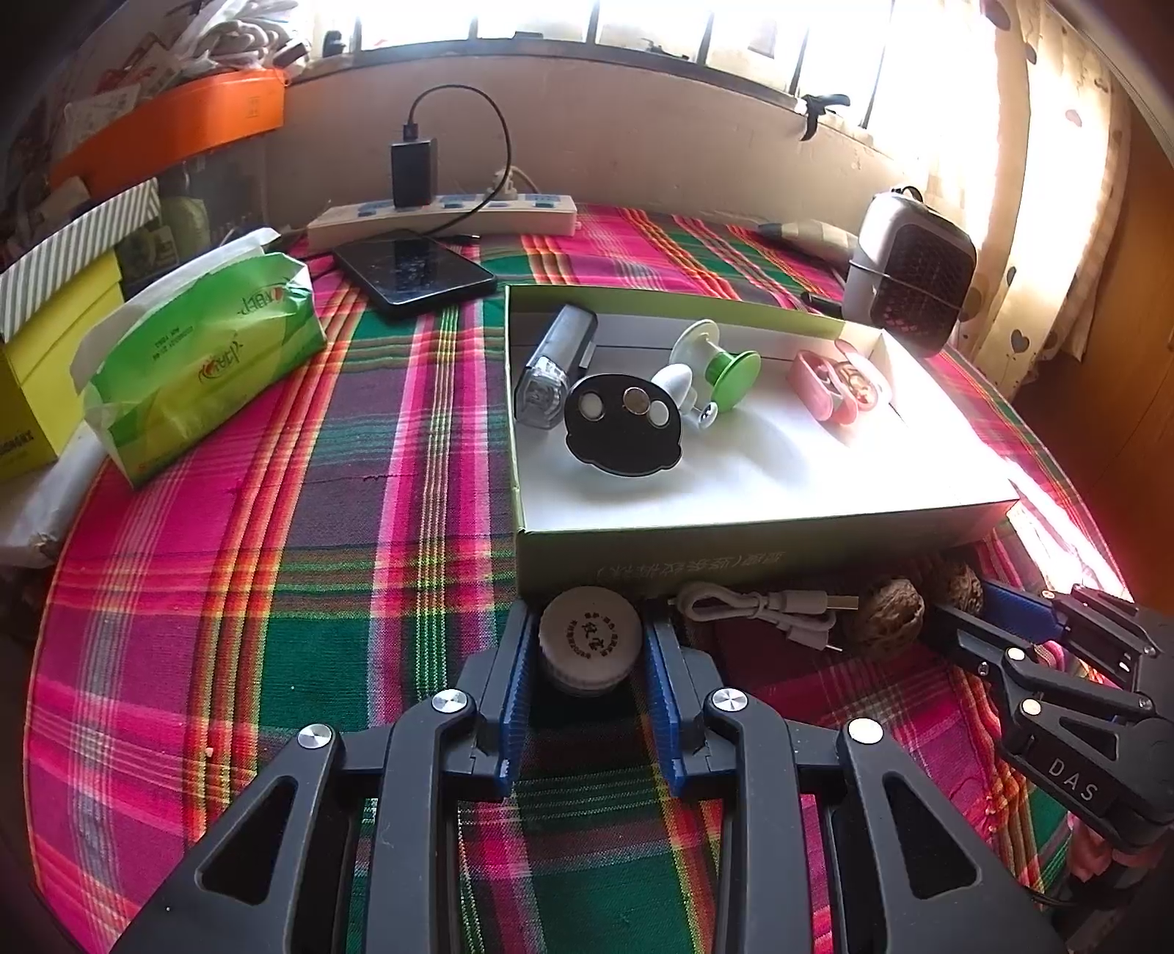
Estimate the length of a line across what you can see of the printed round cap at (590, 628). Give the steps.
True size ≈ 2.9 cm
Endpoints: (590, 586), (590, 696)
Apparent size = 696 - 586 = 110 px
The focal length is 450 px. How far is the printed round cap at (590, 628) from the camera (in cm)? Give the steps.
Depth = focal length · true size / apparent size = 450 · 2.9 / 110 = 11.9 cm
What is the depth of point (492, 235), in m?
0.344
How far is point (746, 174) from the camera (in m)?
0.466
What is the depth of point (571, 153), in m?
0.430
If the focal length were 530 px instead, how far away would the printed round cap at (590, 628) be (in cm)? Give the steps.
Depth = focal length · true size / apparent size = 530 · 2.9 / 110 = 14.0 cm
